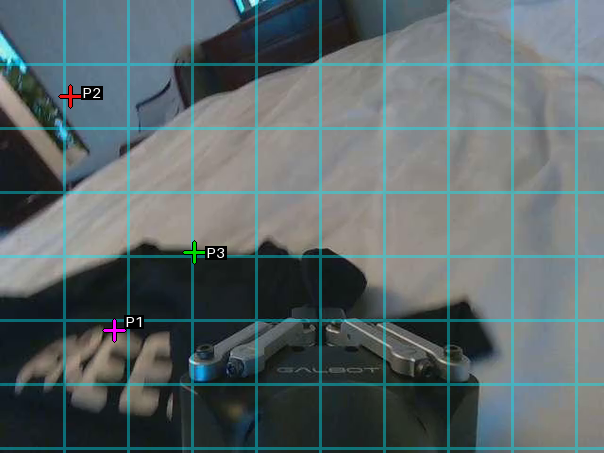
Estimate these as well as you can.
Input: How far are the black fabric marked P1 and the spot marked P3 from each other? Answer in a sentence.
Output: The Euclidean distance from the black fabric marked P1 to the spot marked P3 measures 112 mm.
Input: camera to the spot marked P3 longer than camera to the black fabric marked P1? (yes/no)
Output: Yes.
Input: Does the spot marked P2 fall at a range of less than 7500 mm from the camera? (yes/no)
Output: Yes.
